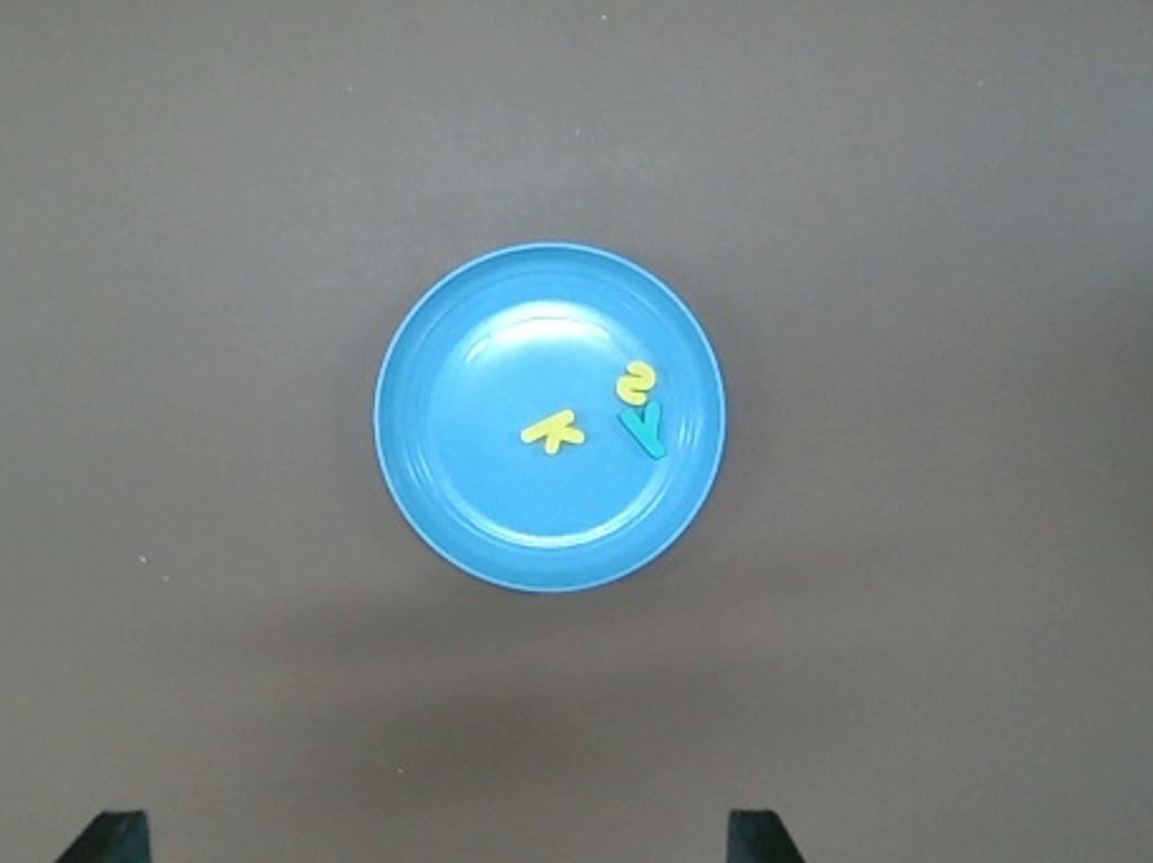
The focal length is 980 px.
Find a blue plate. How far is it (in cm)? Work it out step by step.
Location: (550, 408)
Edges: (376, 417), (723, 417)
Size in pixels = 723 - 376 = 347 px
Actual size: about 19.6 cm
Depth = focal length * actual size / size in pixels = 980 * 19.6 / 347 = 55.4 cm
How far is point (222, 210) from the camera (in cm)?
56.5
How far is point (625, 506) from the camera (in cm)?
56.8
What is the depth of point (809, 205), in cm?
56.1
